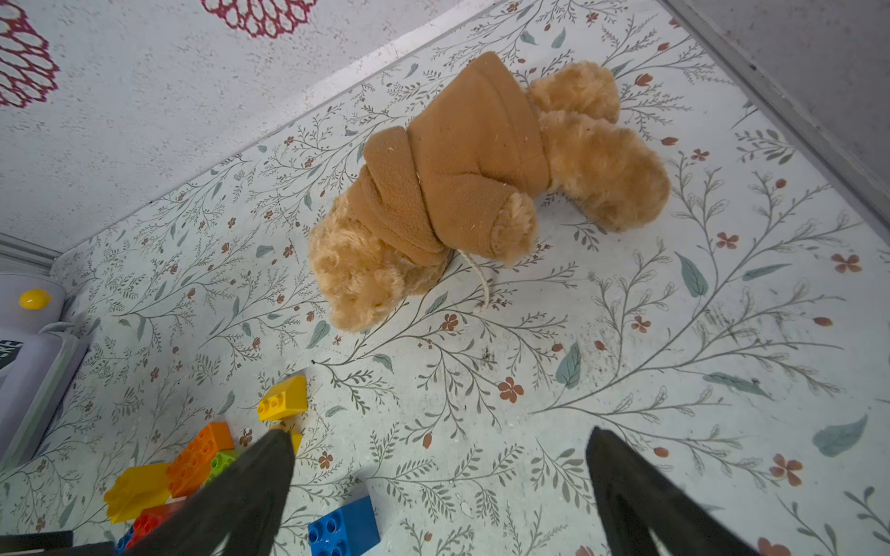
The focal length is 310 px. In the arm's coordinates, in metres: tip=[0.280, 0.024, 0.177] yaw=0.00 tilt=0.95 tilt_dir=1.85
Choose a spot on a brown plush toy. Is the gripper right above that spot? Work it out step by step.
Brown plush toy: at (499, 143)
Spot straight below the gripper: (523, 437)
Offset right in the image ~ 0.017 m, ignoring height (the point only appears left of the landing spot because of the viewpoint)
Offset up in the image ~ 0.169 m
Image right, in the arm's axes = (cos(yaw), sin(yaw)) = (cos(0.00), sin(0.00)) = (1.000, 0.000)
Image up, in the arm's axes = (-sin(yaw), cos(yaw)) = (0.000, 1.000)
Move = offset right * image right + offset up * image up = 0.017 * (1.000, 0.000) + 0.169 * (0.000, 1.000) = (0.017, 0.169) m
Goal = tip + move = (0.280, 0.024) + (0.017, 0.169) = (0.297, 0.193) m
Distance to move = sqrt(0.017**2 + 0.169**2) = 0.170 m
Lined up (within 0.02 m)? 0.170 >= 0.02, so no
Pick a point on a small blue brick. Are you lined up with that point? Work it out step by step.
Small blue brick: at (344, 533)
Spot straight below the gripper: (523, 437)
Offset right in the image ~ -0.126 m
Offset up in the image ~ -0.059 m
Image right, in the arm's axes = (cos(yaw), sin(yaw)) = (cos(0.00), sin(0.00)) = (1.000, 0.000)
Image up, in the arm's axes = (-sin(yaw), cos(yaw)) = (0.000, 1.000)
Move = offset right * image right + offset up * image up = -0.126 * (1.000, 0.000) + (-0.059) * (0.000, 1.000) = (-0.126, -0.059) m
Goal = tip + move = (0.280, 0.024) + (-0.126, -0.059) = (0.154, -0.035) m
Distance to move = sqrt((-0.126)**2 + (-0.059)**2) = 0.139 m
Lined up (within 0.02 m)? 0.139 >= 0.02, so no
